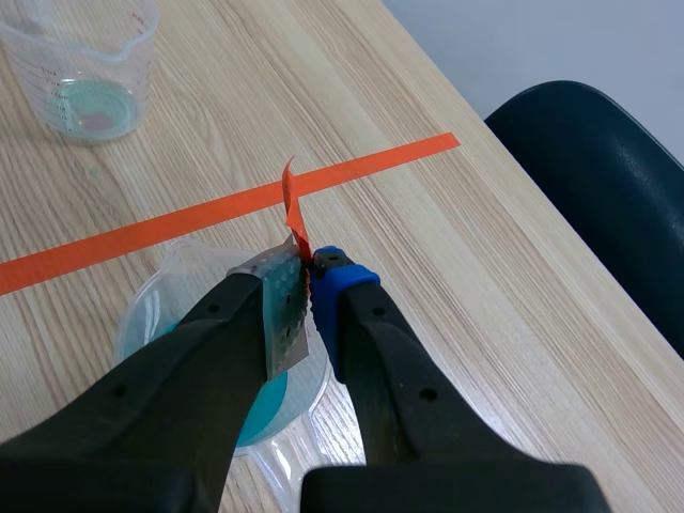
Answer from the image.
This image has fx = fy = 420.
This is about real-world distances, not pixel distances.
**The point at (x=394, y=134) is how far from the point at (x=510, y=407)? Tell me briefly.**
About 272mm apart.

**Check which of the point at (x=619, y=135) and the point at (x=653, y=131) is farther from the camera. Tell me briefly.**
I think the point at (x=653, y=131).

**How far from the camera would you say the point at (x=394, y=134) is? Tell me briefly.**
About 423mm from the camera.

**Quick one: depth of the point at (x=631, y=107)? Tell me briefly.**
I'd say 1023mm.

